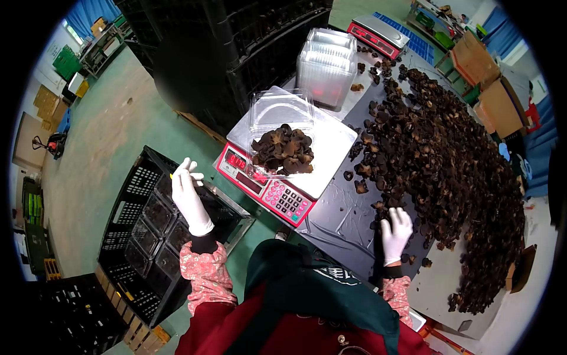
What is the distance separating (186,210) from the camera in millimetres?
301

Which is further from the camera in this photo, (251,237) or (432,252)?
(251,237)

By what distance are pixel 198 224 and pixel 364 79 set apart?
2.603 feet

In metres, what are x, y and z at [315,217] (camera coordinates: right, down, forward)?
(0.084, 0.096, 0.528)

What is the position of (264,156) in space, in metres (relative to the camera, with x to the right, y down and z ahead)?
(-0.049, -0.066, 0.404)

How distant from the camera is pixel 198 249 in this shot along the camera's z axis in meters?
0.309

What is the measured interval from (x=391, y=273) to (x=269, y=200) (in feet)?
1.561

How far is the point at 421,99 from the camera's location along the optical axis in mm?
587

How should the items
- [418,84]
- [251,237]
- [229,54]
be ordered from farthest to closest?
[251,237] > [418,84] > [229,54]

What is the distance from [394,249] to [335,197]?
23.9cm

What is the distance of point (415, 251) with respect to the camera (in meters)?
0.497

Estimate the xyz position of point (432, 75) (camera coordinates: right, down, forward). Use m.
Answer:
(0.847, -0.636, 0.634)

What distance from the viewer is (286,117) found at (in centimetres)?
46.4

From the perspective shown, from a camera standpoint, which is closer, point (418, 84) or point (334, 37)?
point (334, 37)

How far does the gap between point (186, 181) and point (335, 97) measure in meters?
0.506

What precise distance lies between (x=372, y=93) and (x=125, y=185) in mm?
1018

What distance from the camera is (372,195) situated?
0.535 m

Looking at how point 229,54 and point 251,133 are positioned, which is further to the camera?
point 251,133

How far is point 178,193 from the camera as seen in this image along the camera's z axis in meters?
0.297

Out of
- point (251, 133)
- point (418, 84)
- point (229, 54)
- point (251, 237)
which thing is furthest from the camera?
point (251, 237)

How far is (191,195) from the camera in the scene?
0.973ft

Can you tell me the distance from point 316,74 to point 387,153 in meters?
0.340

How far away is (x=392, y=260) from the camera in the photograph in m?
0.410
